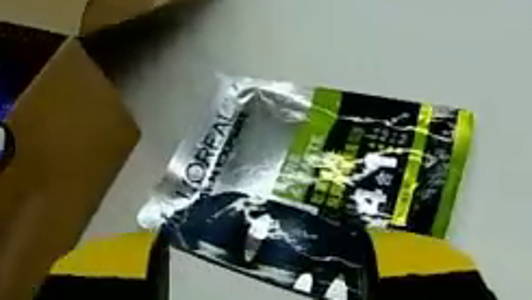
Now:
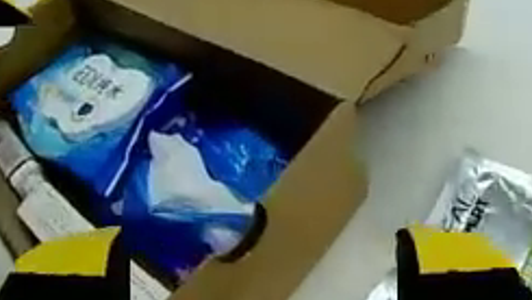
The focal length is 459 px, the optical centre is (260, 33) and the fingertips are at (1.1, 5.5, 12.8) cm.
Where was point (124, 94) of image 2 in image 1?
out of view
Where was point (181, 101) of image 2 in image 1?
out of view
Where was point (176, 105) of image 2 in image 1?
out of view
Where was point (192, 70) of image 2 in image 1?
out of view
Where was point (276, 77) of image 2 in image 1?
[37, 34]
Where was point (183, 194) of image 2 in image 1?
out of view
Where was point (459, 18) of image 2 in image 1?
out of view
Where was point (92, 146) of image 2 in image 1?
out of view
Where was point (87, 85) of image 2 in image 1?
out of view
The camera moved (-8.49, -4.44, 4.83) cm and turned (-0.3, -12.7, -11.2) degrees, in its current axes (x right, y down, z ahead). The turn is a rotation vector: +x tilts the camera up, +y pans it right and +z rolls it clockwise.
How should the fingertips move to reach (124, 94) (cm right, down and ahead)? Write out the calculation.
Match in image 1: out of view, so can't triangulate
Estimated depth ≈ 30.5 cm
Right of the camera ≈ -9.4 cm
Down from the camera ≈ 4.2 cm
From the fingertips = (right, down, depth) - fingertips = (-9.4, 4.2, 30.5) - (1.1, 5.5, 12.8) = (-10.5, -1.3, 17.7) cm
Would closing now pinch that exact spot? no
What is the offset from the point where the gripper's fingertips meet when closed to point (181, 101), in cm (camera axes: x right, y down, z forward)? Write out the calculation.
Match in image 1: out of view, so can't triangulate
Estimated depth ≈ 28.0 cm
Right of the camera = (x - centre x) * depth / focal length = (181 - 260) * 28.0 / 459 = -4.8 cm
Down from the camera = (y - centre y) * depth / focal length = (101 - 33) * 28.0 / 459 = 4.1 cm
From the fingertips = (right, down, depth) - fingertips = (-4.8, 4.1, 28.0) - (1.1, 5.5, 12.8) = (-5.9, -1.4, 15.2) cm
Would closing now pinch that exact spot? no
